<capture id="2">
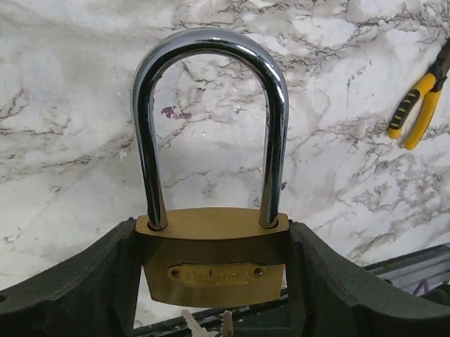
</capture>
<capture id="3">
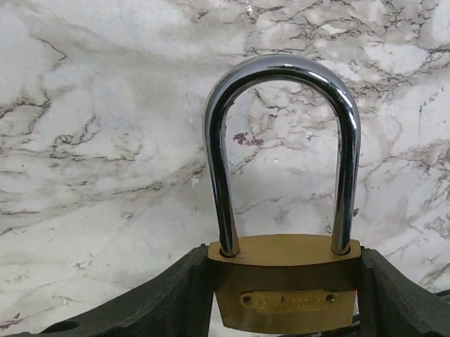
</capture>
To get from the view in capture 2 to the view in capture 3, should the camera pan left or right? Left
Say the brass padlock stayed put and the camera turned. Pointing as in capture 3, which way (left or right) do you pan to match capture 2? Right
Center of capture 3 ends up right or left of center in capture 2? Left
